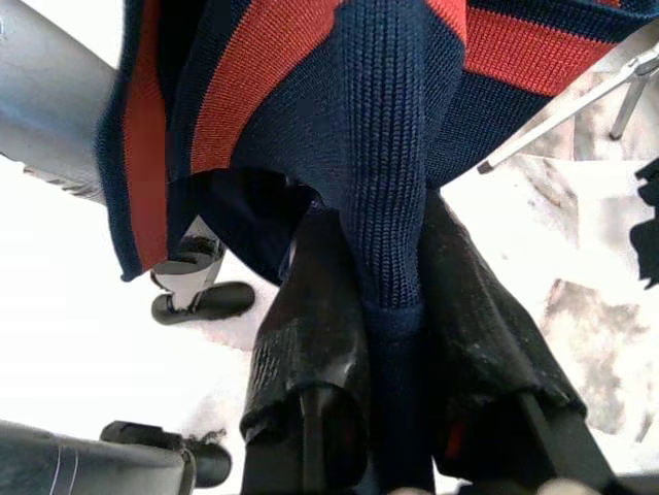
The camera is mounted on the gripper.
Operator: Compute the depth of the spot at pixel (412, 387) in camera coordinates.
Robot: 6.1 centimeters
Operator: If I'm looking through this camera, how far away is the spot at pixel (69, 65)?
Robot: 20.6 centimeters
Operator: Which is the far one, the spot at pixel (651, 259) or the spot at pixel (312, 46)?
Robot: The spot at pixel (651, 259)
